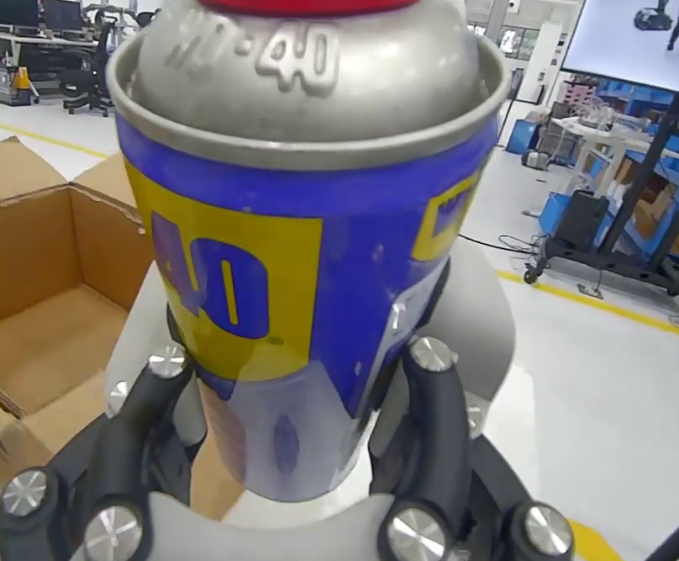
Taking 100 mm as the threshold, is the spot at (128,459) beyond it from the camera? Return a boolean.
false
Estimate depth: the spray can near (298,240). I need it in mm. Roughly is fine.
59 mm
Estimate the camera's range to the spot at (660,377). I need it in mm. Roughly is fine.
1765 mm
